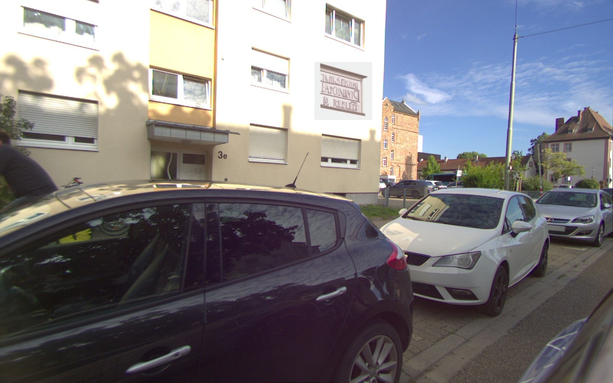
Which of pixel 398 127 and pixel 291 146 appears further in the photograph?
pixel 398 127

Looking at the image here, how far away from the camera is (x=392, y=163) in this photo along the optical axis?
71475 mm

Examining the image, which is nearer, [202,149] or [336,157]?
[202,149]

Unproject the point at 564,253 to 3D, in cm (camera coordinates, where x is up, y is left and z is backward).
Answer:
(-143, -592, -717)

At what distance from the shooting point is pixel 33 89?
8.20m

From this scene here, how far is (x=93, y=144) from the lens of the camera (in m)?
9.15

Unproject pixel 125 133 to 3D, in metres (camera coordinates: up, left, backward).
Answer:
(1.57, 5.29, -9.48)

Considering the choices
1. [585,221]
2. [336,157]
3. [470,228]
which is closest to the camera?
[470,228]

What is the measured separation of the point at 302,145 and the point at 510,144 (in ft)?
46.5

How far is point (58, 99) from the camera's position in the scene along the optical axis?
28.3 ft

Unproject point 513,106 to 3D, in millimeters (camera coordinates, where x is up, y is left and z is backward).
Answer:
(4777, -12826, -19273)

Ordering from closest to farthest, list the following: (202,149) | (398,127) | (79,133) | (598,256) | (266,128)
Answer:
(598,256) → (79,133) → (202,149) → (266,128) → (398,127)

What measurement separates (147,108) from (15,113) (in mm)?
3104

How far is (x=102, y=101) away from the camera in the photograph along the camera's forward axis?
29.9 feet

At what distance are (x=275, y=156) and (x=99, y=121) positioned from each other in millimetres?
5948

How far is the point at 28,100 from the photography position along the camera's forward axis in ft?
27.1

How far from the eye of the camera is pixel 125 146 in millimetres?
9497

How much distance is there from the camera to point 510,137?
19391mm

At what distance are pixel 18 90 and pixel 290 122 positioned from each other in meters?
8.24

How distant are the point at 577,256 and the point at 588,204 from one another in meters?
2.63

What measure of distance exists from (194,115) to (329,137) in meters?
6.01

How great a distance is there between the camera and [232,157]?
11507 millimetres

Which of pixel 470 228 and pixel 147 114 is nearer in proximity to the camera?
pixel 470 228
